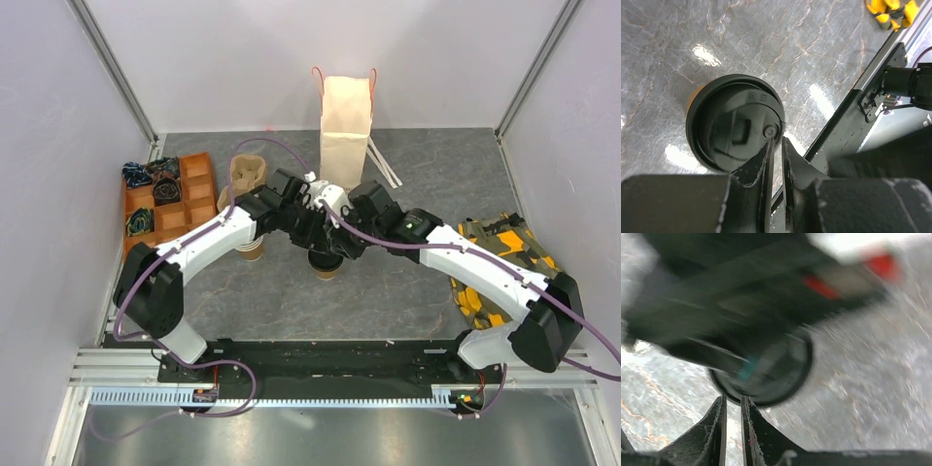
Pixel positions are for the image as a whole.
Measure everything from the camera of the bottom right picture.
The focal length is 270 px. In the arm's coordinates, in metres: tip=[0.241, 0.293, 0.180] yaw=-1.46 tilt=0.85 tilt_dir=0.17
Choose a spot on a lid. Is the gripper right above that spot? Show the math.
Lid: pixel (783, 375)
Where the gripper would land: (744, 380)
Error right in the picture ≈ 0.033 m
Error up in the picture ≈ 0.012 m
Picture right, in the arm's axes = (cos(yaw), sin(yaw)) = (cos(-1.46), sin(-1.46)) = (0.111, -0.994)
Picture up, in the arm's axes = (-sin(yaw), cos(yaw)) = (0.994, 0.111)
Move = error right * picture right + error up * picture up = 0.033 * (0.111, -0.994) + 0.012 * (0.994, 0.111) = (0.016, -0.031) m
Target = tip + move = (0.241, 0.293) + (0.016, -0.031) = (0.257, 0.262) m
Length of the move = sqrt(0.016^2 + (-0.031)^2) = 0.035 m
Lined up (within 0.02 m)? 0.035 >= 0.02, so no
